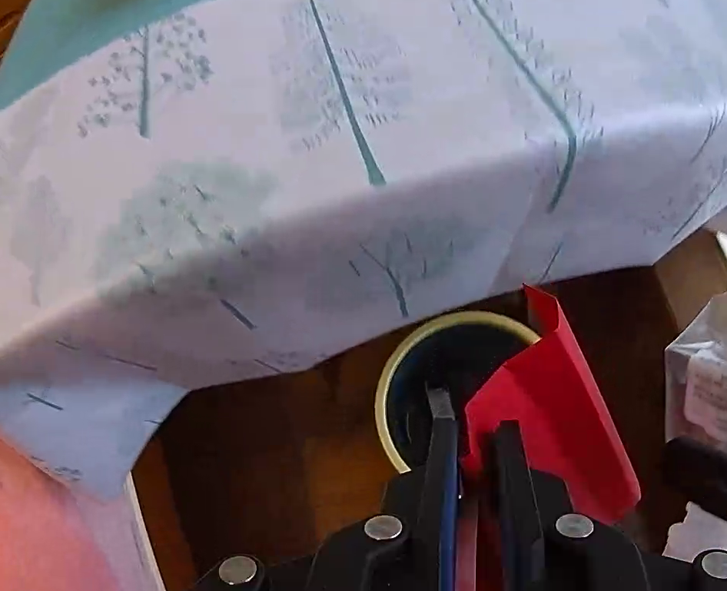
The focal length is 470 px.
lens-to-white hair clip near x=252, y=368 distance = White hair clip not found.
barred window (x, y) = Not in frame.
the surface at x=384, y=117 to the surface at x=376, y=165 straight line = 0.026 metres.
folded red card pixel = x=552, y=409
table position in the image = x=376, y=101
